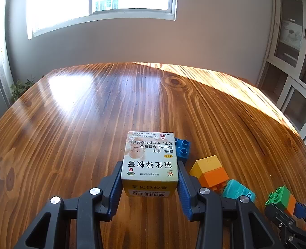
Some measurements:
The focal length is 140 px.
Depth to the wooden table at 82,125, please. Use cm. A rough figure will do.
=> About 23 cm.
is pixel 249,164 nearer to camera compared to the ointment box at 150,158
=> No.
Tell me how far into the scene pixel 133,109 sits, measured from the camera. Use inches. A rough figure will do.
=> About 11 in.
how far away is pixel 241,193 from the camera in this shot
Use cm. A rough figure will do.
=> About 13 cm.
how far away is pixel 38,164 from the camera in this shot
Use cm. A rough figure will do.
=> About 16 cm.
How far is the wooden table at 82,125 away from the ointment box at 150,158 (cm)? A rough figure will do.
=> About 18 cm.
